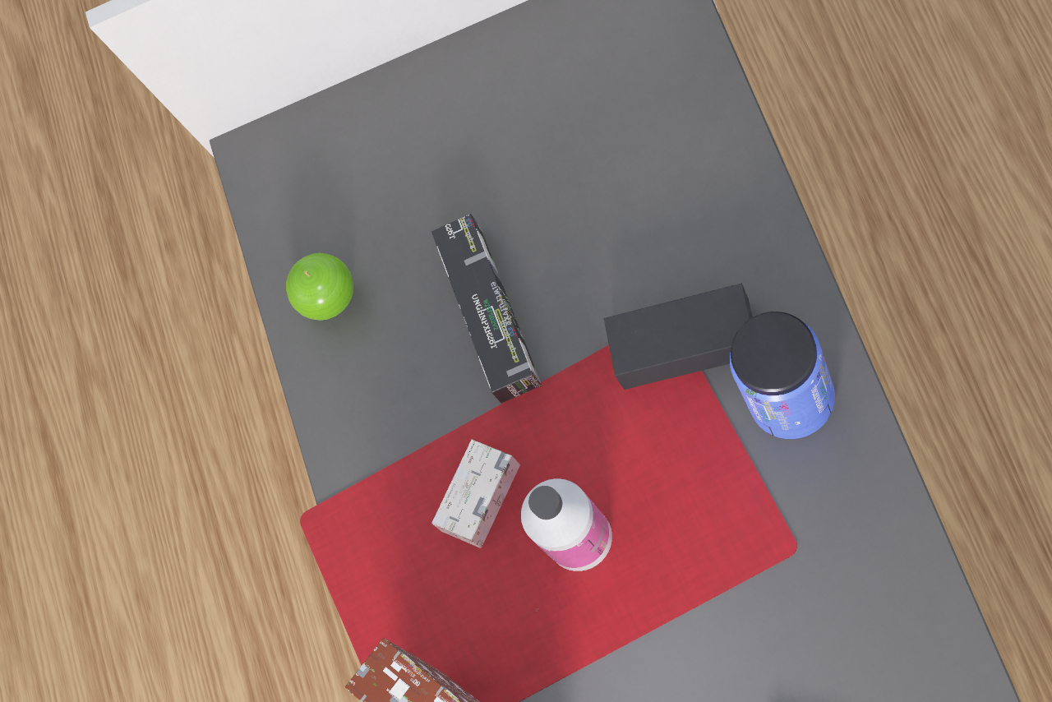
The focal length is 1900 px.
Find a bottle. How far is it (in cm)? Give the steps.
Pixel: (566, 524)
Edges: (542, 549), (591, 500)
Apparent span = √((591 − 542)² + (549 − 500)²) = 69 px
Actual span ≈ 6.5 cm
Depth = focal length × actual span ÷ apparent span = 1900 × 6.5 ÷ 69 = 179.0 cm
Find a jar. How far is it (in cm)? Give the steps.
Pixel: (782, 375)
Edges: (740, 389), (825, 361)
Apparent span = √((825 − 740)² + (389 − 361)²) = 89 px
Actual span ≈ 8.4 cm
Depth = focal length × actual span ÷ apparent span = 1900 × 8.4 ÷ 89 = 179.3 cm
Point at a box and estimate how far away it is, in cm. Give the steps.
Pixel: (486, 309)
Edges: (452, 222), (519, 395)
Apparent span = √((519 − 452)² + (395 − 222)²) = 186 px
Actual span ≈ 20.6 cm
Depth = focal length × actual span ÷ apparent span = 1900 × 20.6 ÷ 186 = 210.4 cm
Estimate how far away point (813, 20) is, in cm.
304.2
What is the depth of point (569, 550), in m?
1.84
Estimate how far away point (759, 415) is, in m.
1.85
